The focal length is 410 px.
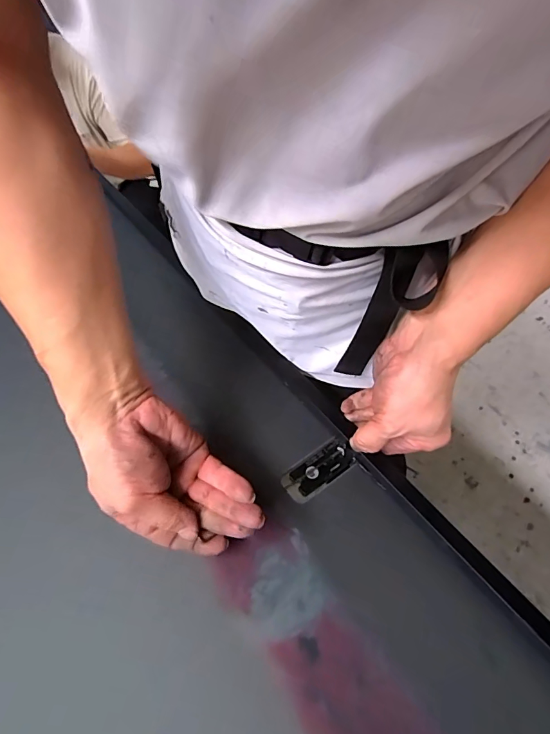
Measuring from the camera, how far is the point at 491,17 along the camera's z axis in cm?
17.6

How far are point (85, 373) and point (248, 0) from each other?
236mm

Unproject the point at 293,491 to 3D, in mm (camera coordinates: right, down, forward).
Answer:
(18, 117, 377)

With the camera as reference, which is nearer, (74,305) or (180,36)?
(180,36)

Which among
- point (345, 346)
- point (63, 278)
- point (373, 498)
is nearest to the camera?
point (63, 278)

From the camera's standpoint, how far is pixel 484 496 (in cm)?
118.8

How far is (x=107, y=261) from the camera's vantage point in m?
0.305

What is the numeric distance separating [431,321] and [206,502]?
0.760ft

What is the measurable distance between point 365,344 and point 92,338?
0.239 metres

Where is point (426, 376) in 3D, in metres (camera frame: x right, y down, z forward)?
(0.117, 0.008, 0.314)

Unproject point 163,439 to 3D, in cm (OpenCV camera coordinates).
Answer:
(-8.9, 5.8, 32.3)

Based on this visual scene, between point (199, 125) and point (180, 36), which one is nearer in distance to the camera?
point (180, 36)

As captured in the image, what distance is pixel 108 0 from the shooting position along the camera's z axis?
0.161 m

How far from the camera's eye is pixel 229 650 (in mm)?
536

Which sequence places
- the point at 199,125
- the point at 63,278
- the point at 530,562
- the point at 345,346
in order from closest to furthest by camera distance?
1. the point at 199,125
2. the point at 63,278
3. the point at 345,346
4. the point at 530,562

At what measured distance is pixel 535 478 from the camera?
121.8 centimetres

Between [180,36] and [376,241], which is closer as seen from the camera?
[180,36]

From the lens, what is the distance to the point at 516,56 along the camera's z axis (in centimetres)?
19.5

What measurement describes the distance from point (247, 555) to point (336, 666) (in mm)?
105

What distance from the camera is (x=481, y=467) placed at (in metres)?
1.236

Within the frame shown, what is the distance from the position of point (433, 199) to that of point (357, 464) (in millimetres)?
241

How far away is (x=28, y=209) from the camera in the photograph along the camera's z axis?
26.3 centimetres

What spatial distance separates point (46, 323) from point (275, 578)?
0.263m
